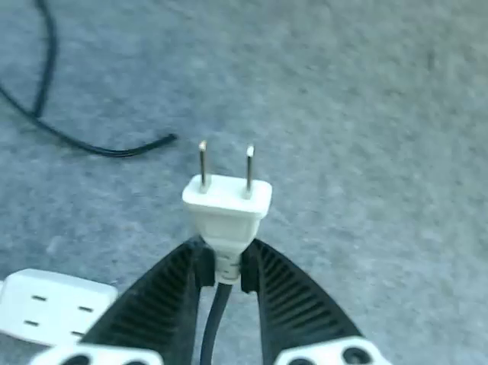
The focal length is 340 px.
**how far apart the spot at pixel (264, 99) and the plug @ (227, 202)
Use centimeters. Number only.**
11.4

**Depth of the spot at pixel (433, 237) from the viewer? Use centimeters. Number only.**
21.1

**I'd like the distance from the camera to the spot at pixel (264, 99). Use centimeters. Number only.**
20.3

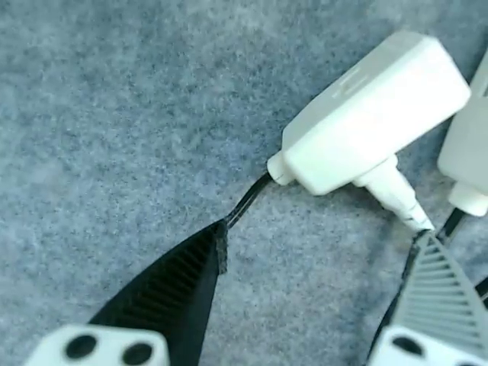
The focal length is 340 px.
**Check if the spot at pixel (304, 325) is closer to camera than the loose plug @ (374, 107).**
No.

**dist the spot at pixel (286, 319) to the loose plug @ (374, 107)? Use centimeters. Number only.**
9.7

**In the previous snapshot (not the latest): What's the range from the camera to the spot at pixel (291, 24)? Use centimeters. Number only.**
20.6

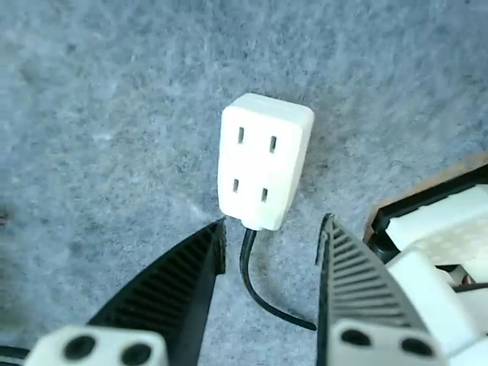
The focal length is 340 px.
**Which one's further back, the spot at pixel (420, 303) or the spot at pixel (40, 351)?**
spot at pixel (420, 303)

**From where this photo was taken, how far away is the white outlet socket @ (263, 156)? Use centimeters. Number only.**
12.4

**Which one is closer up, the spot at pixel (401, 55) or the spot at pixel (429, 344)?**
spot at pixel (429, 344)

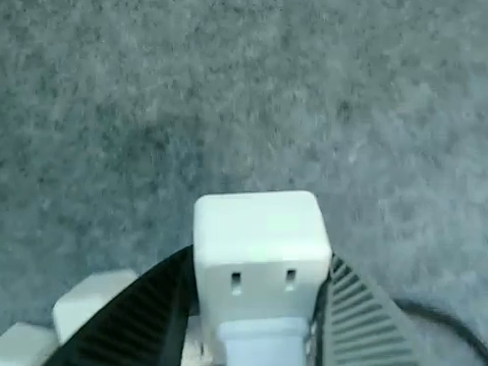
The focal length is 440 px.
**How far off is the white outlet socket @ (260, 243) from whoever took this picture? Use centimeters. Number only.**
10.5

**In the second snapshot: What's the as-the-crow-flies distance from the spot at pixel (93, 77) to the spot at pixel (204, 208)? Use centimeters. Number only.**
6.0

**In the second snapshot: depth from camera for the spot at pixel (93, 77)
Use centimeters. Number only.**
11.9

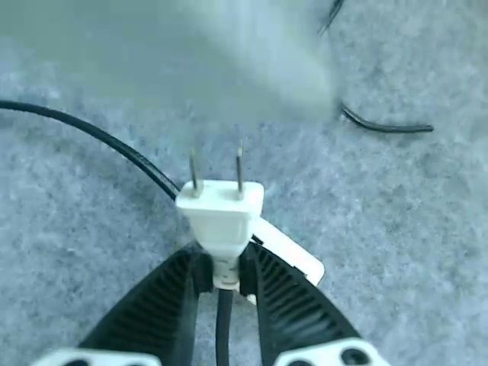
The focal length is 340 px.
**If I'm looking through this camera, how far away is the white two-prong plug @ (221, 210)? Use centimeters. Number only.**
10.3

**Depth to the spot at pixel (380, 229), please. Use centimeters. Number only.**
16.2

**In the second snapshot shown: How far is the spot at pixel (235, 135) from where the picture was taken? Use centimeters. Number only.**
12.2

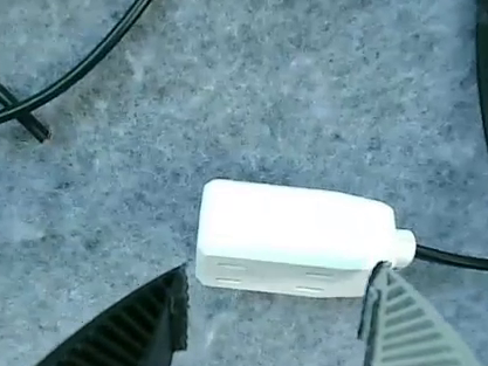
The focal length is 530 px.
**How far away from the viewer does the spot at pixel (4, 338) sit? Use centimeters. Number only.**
16.6

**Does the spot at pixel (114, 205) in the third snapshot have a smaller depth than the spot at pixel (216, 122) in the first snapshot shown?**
Yes.

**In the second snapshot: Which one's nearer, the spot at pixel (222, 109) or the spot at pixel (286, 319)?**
spot at pixel (222, 109)

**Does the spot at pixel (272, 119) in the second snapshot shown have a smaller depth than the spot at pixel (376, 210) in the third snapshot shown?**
Yes.

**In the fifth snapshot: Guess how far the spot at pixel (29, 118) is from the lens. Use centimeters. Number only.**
15.5

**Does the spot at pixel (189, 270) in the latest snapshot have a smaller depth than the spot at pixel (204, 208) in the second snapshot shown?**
No.

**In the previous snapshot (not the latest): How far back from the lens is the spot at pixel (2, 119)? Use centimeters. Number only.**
15.4

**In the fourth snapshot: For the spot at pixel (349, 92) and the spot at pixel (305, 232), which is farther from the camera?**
spot at pixel (349, 92)

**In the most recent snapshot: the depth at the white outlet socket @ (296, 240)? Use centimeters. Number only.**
12.9

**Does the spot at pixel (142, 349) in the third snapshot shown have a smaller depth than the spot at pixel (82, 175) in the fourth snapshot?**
Yes.

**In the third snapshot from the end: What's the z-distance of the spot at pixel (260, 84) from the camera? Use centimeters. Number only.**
15.6

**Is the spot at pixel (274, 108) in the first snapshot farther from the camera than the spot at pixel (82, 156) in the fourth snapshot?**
Yes.

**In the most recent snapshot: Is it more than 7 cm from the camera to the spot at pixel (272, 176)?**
Yes.

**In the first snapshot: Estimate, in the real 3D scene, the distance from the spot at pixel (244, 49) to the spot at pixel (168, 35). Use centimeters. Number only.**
4.4

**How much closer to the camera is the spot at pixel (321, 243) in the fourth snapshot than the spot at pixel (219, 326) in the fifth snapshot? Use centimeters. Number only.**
3.2

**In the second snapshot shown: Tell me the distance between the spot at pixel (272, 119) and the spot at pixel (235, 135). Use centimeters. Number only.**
1.4

